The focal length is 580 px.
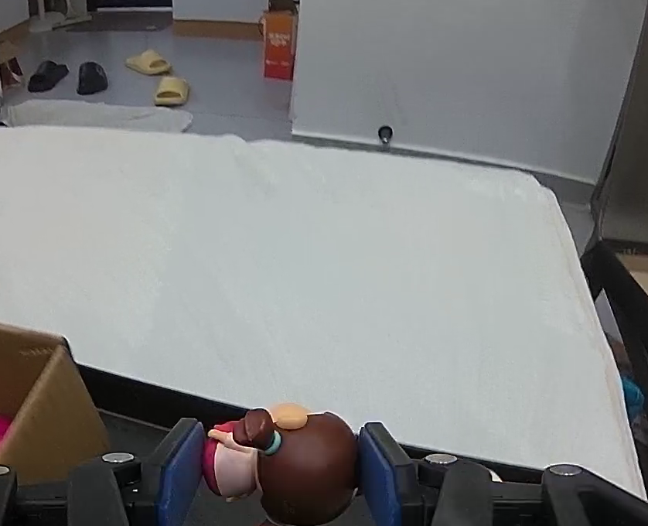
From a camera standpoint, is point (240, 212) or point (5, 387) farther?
point (240, 212)

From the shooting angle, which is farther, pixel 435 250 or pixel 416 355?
pixel 435 250

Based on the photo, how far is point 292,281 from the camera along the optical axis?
44.8 centimetres

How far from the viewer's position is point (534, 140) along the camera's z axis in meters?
1.55

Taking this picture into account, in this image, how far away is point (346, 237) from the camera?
1.655 feet

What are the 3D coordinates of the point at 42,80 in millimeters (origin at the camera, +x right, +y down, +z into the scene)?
(-1088, -729, 1992)

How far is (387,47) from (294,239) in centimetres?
115.3

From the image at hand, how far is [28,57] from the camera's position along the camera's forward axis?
2.31 meters

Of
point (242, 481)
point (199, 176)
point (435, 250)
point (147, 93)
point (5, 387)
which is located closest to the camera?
point (242, 481)

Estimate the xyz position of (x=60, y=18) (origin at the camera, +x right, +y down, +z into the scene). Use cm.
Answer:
(-147.8, -142.3, 285.6)

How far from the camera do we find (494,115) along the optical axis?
5.035 feet

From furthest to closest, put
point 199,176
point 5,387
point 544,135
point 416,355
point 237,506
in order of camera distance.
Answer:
point 544,135 → point 199,176 → point 416,355 → point 237,506 → point 5,387

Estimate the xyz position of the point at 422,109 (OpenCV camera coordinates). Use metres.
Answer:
(0.278, -0.430, 1.566)

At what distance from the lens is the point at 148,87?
202.2 cm

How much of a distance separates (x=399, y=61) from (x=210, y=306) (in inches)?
49.67

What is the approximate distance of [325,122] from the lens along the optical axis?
1652 mm

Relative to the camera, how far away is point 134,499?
0.294ft

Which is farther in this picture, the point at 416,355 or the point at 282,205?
the point at 282,205

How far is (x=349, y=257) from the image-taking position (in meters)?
0.48

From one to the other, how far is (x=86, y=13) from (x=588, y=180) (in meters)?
2.86

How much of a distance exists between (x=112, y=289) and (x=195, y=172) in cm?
19.8

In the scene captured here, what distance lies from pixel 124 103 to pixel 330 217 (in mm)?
1615

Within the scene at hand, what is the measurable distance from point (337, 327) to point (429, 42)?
124.8 cm
